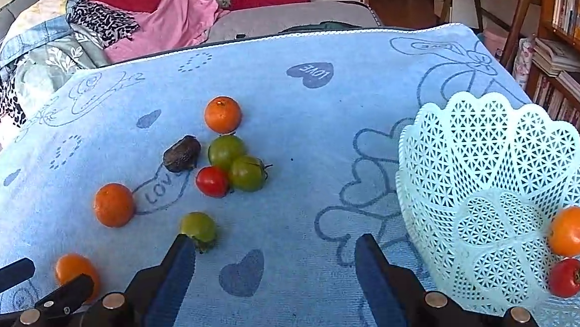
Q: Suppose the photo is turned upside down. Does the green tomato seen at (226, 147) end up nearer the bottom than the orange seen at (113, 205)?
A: yes
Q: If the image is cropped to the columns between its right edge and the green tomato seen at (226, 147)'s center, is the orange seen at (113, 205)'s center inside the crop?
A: no
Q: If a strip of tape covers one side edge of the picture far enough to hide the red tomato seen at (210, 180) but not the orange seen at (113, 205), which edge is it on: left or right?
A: right
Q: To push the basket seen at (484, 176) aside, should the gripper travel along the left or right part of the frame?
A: right
